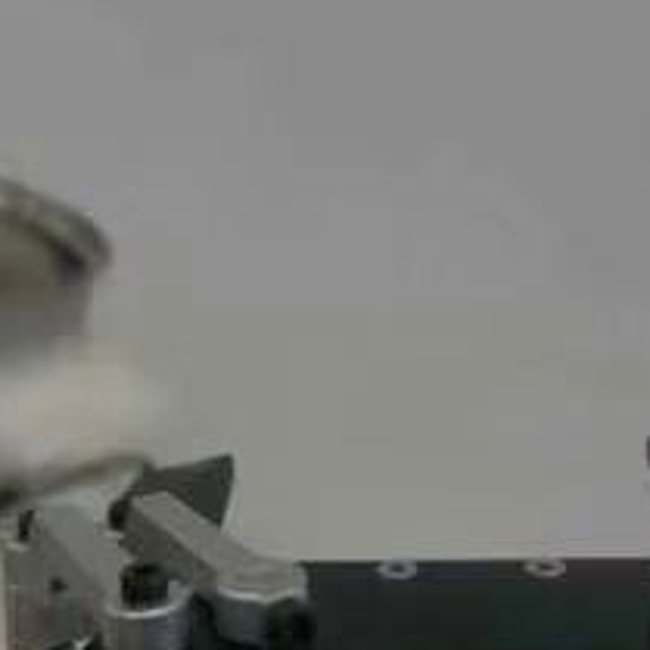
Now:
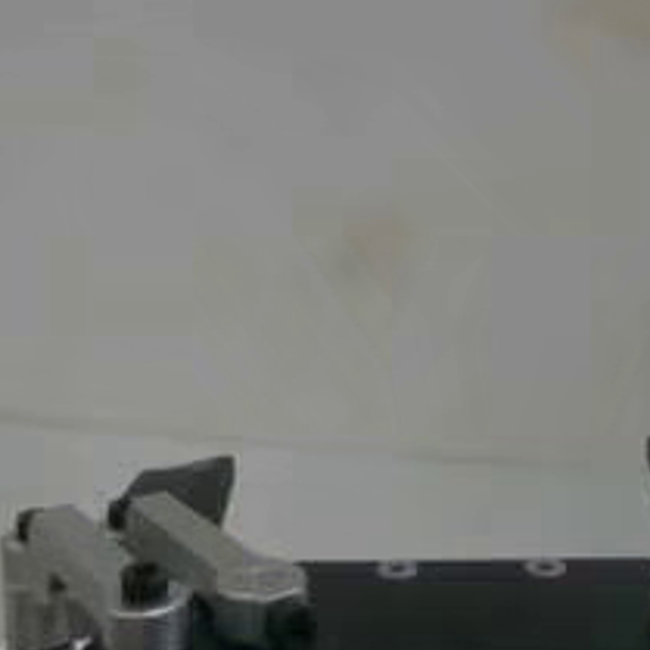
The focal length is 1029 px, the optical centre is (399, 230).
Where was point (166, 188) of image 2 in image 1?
[538, 374]
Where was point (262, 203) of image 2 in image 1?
[646, 417]
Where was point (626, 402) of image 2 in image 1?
out of view
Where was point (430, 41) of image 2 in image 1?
out of view
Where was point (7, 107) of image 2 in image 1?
[387, 250]
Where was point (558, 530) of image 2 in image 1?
out of view
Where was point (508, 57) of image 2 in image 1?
out of view
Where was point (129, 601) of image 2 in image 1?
on the gripper
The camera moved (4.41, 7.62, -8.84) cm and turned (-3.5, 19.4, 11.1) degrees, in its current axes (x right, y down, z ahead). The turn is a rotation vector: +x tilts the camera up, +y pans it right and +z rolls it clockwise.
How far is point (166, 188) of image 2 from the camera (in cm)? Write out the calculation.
Match in image 1: (538, 374)
Lens distortion: small
Corrected for the turn = (538, 374) rotated by (3.5, -19.4, -11.1) degrees = (207, 316)
Disparity in y = 316 - 188 = 128 px
Pixels from centre = 316 - 230 = 86 px
Depth = (focal length * move down - pixels from centre * move ahead) / disparity = (1029 * 7.62 - 86 * (-8.84)) / 128 = (7840.98 - (-760.24)) / 128 = 8601.22 / 128 = 67.2 cm
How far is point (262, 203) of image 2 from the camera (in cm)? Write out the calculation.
Match in image 1: (646, 417)
Lens distortion: small
Corrected for the turn = (646, 417) rotated by (3.5, -19.4, -11.1) degrees = (318, 332)
Disparity in y = 332 - 203 = 129 px
Pixels from centre = 332 - 230 = 102 px
Depth = (focal length * move down - pixels from centre * move ahead) / disparity = (1029 * 7.62 - 102 * (-8.84)) / 129 = (7840.98 - (-901.68)) / 129 = 8742.66 / 129 = 67.8 cm
